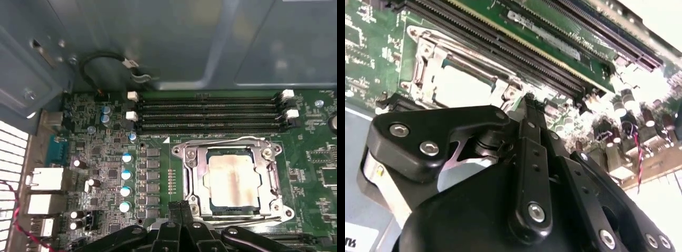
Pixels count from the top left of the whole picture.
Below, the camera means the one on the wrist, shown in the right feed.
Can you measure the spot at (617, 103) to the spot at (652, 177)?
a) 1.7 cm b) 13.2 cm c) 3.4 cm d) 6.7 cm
d)
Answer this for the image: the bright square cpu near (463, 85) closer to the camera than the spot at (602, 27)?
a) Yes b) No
b)
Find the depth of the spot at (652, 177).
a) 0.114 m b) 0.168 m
b)
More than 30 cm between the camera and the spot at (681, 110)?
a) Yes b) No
b)
